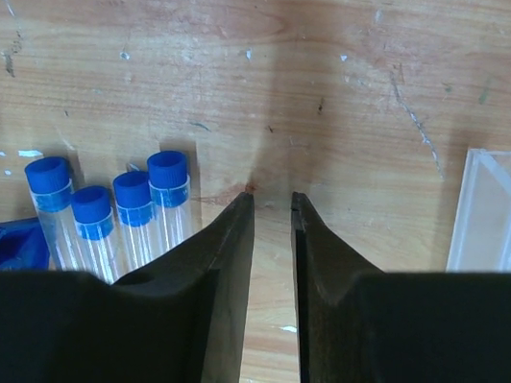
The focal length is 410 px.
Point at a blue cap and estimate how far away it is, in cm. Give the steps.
Location: (90, 198)
Edges: (88, 186), (93, 222)
Size in the image = sqrt((93 - 88)^2 + (222 - 186)^2) = 36 px
Real size ≈ 1.3 cm
Depth = focal length * real size / size in the image = 410 * 1.3 / 36 = 14.8 cm
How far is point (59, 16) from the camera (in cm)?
12.6
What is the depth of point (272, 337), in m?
0.182
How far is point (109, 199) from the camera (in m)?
0.152
